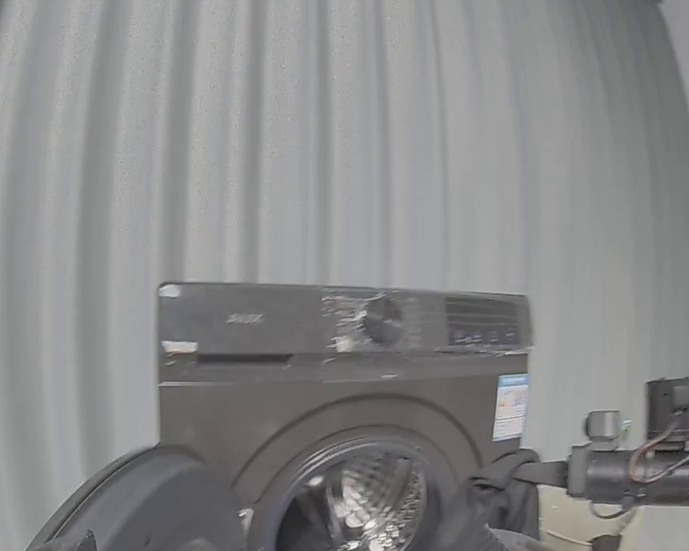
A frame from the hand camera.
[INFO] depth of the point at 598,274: 159.8 cm
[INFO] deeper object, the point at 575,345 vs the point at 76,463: the point at 575,345
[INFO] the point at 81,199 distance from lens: 87.5 cm
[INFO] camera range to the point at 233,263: 102.2 cm
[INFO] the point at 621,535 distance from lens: 80.8 cm
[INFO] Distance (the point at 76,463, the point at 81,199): 67.0 cm
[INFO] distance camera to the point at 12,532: 70.2 cm
